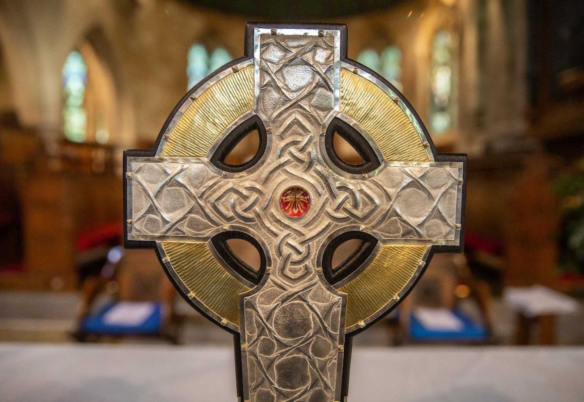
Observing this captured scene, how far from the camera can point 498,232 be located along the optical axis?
162 inches

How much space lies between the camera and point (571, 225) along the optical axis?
4.82ft

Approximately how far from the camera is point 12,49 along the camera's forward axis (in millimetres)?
4758

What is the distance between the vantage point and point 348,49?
0.82 meters

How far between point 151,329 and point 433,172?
198 cm

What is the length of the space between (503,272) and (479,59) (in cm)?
298

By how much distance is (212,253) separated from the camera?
2.64 ft

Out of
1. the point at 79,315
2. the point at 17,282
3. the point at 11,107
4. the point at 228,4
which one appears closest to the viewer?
the point at 79,315

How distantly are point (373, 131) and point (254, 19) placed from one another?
491cm

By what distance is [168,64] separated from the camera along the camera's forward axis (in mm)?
5934

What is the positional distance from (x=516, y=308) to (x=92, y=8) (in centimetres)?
614

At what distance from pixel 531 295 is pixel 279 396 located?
215cm

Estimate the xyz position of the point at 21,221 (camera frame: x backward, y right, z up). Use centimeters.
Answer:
(-442, -333, -26)

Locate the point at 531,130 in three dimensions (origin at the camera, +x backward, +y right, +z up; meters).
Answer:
(-4.23, 2.82, 0.83)

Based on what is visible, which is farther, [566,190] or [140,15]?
[140,15]

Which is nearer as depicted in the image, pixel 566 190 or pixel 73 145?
pixel 566 190

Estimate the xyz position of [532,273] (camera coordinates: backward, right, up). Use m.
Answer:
(-3.65, 2.45, -0.73)

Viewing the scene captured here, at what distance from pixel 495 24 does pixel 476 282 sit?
384cm

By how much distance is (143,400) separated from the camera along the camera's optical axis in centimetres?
104

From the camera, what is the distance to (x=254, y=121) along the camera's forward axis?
789mm

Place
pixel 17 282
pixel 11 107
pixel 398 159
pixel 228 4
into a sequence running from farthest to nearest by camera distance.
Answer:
pixel 228 4, pixel 11 107, pixel 17 282, pixel 398 159

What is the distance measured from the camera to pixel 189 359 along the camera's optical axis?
1.29 meters

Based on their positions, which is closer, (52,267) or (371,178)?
(371,178)
